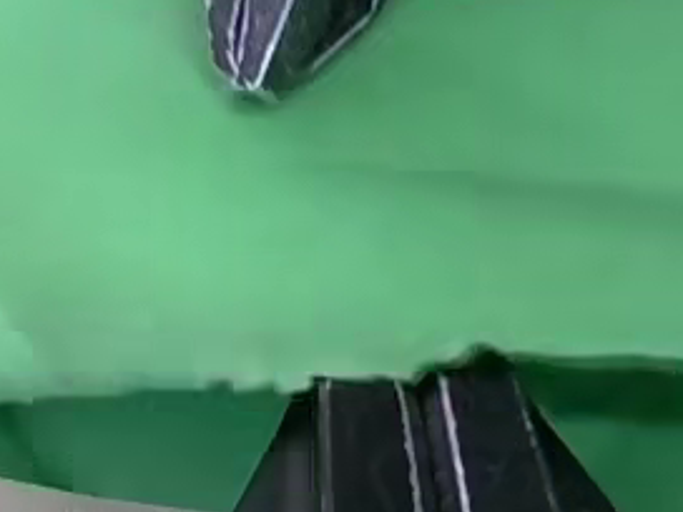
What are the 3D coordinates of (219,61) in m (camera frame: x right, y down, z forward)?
(-0.014, -0.022, 0.114)

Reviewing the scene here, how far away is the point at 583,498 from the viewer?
0.224 feet

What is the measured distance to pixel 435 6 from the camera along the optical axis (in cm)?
12.9

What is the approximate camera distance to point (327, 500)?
2.60 inches

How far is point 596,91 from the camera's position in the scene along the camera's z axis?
12.3cm

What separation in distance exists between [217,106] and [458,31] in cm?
3.3

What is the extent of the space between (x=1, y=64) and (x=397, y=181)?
0.052 metres

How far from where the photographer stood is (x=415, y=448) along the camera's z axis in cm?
7.1

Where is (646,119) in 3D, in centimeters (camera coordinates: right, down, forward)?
(3.7, -1.7, 12.1)

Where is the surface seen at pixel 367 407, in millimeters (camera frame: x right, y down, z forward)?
(2, 11, 74)

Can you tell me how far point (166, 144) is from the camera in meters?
0.116

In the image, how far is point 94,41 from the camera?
0.411 ft

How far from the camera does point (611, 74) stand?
125mm

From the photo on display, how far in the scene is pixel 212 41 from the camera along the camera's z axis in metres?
0.114
